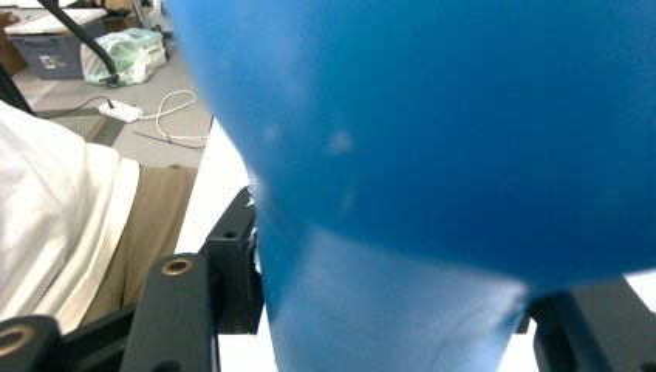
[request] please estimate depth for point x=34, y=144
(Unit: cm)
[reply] Maybe 26.4 cm.
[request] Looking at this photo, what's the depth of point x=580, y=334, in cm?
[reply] About 5.4 cm.
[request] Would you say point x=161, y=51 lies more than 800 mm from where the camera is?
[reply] yes
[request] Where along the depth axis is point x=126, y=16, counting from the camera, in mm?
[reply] Around 1907 mm.
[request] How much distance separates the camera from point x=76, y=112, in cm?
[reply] Looks like 147.7 cm.
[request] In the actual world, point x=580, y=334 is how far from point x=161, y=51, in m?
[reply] They're about 2.218 m apart.
